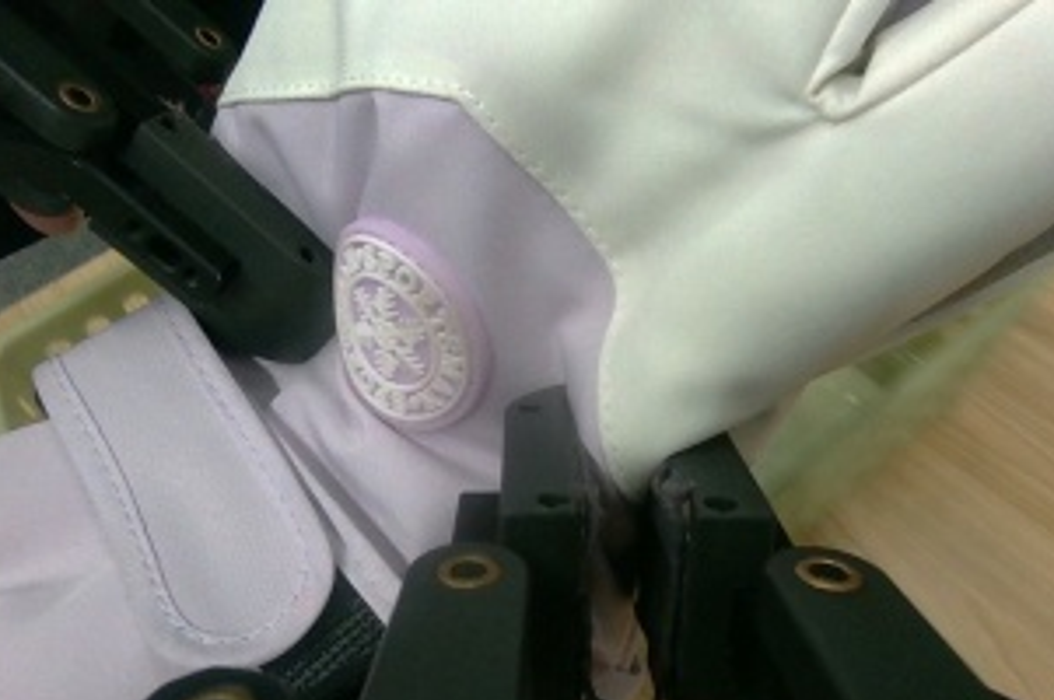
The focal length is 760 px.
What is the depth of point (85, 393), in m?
0.098
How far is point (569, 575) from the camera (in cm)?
7.5
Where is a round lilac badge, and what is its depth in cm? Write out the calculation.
Position in the image: (411, 341)
Opposite edges: (371, 221), (439, 424)
Size in pixels = √((439 − 371)² + (424 − 221)²) = 214 px
Physical size ≈ 2.6 cm
Distance from the camera = focal length × physical size ÷ size in pixels = 760 × 2.6 ÷ 214 = 9.2 cm
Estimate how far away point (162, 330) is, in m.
0.104
